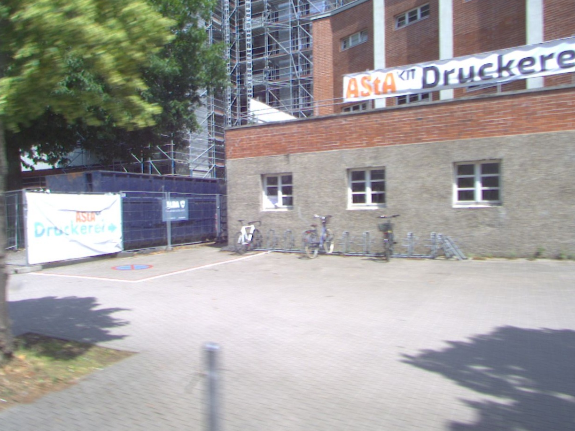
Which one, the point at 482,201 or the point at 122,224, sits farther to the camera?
the point at 122,224

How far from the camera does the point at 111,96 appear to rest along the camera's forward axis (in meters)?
4.27

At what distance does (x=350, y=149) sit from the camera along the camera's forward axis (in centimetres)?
1399

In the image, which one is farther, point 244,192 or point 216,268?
point 244,192

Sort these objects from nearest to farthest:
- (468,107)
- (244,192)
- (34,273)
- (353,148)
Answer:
(34,273) < (468,107) < (353,148) < (244,192)

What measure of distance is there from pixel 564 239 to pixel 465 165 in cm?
288

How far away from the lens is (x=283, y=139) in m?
14.9

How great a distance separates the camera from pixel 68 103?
449 centimetres

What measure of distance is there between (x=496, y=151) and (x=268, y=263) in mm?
6499

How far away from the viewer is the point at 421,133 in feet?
43.1

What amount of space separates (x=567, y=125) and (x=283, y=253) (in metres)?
7.96

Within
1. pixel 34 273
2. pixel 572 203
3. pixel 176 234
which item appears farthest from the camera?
pixel 176 234

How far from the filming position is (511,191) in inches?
483

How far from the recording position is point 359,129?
1390 centimetres

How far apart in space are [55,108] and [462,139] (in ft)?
35.6

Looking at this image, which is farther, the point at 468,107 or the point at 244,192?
the point at 244,192

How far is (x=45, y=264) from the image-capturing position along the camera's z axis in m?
12.5

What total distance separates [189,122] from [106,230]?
1290 centimetres

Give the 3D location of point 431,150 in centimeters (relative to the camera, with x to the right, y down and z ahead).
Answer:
(391, -171, 1306)

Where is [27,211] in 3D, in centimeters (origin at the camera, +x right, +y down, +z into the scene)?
(-644, -10, 1090)

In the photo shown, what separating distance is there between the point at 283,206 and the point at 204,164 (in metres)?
20.8

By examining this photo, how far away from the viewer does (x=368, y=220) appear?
45.4ft

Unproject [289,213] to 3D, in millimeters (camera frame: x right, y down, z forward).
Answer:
(40, -52, 14918)
